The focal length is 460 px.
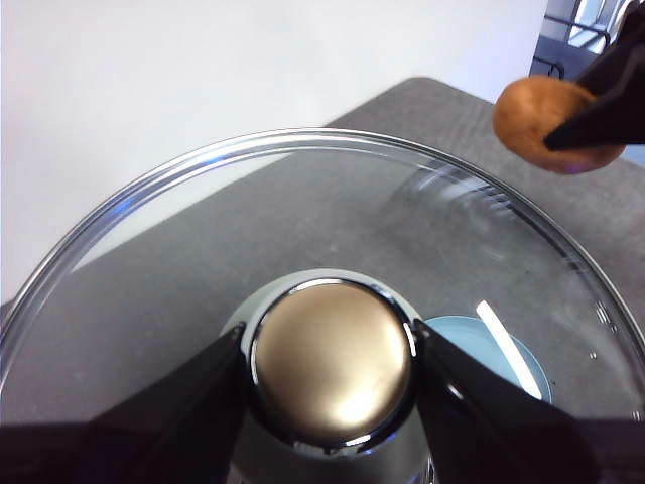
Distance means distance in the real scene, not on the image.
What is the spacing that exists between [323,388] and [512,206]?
0.14 metres

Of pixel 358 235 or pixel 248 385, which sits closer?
pixel 248 385

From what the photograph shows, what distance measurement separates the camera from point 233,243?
74.6 cm

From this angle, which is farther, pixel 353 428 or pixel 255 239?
pixel 255 239

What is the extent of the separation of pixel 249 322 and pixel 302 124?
91.2 cm

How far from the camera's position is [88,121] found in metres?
0.66

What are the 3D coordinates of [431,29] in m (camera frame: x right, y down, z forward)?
(0.248, -0.519, 1.121)

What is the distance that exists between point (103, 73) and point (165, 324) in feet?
1.18

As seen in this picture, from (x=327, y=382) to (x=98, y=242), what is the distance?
11.9 centimetres

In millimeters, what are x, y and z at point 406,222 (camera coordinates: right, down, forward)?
(126, -33, 755)

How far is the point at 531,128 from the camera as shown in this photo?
9.88 inches

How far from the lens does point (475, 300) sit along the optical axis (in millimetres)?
656

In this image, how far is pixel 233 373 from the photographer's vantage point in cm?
10.6

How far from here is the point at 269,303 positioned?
4.25 inches

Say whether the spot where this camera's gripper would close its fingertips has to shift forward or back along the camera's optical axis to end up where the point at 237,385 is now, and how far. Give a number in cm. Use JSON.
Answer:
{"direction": "back", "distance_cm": 2.3}

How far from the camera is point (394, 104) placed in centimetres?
107.7

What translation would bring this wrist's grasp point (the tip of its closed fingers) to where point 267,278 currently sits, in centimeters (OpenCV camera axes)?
(-9.3, 2.7, 54.9)

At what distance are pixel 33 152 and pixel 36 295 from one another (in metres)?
0.58

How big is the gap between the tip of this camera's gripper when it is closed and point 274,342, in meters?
0.03

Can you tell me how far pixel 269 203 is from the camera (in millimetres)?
819

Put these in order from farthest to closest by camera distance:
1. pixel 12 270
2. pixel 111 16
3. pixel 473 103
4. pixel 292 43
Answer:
pixel 473 103
pixel 292 43
pixel 12 270
pixel 111 16

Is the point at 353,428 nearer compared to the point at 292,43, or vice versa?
the point at 353,428

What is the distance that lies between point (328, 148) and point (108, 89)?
571 millimetres

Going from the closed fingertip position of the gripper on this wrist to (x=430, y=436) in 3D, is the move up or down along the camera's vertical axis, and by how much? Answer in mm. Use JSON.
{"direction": "down", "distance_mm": 18}

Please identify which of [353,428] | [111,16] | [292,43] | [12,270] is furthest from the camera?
[292,43]

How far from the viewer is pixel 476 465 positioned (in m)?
0.09

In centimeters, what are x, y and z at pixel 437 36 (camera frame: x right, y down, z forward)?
(27.0, -51.7, 115.4)
